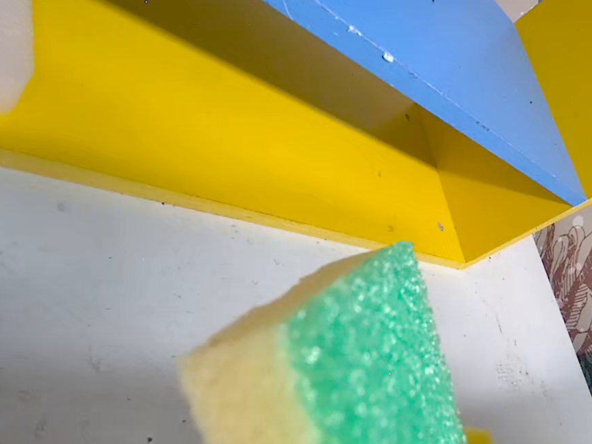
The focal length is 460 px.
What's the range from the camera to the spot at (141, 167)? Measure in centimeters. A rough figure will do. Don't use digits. Twenty-seven centimetres
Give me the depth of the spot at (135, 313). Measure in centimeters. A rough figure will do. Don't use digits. Twenty-four centimetres
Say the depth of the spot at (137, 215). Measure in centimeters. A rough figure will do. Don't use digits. Twenty-seven centimetres
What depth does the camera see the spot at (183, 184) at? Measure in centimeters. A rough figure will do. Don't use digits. Twenty-eight centimetres
